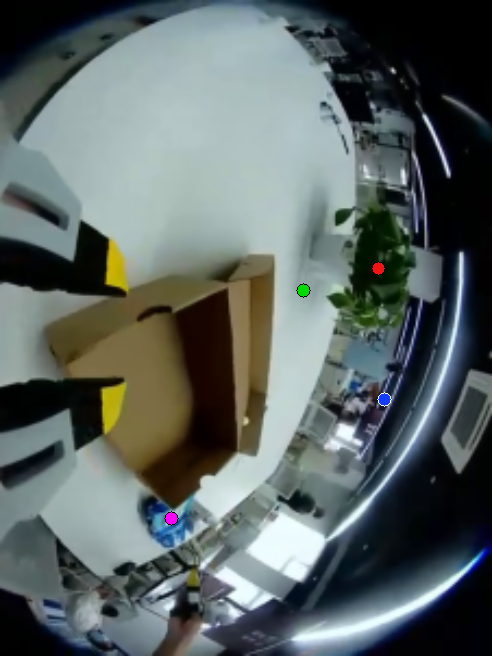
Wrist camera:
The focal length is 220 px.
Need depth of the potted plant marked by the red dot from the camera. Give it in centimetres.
~35.9 centimeters

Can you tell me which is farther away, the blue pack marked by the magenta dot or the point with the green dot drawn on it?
The point with the green dot drawn on it

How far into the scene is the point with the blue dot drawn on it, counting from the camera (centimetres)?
~456.7 centimeters

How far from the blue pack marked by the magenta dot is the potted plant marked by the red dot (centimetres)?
~70.4 centimeters

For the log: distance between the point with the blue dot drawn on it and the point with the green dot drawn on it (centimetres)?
~607.8 centimeters

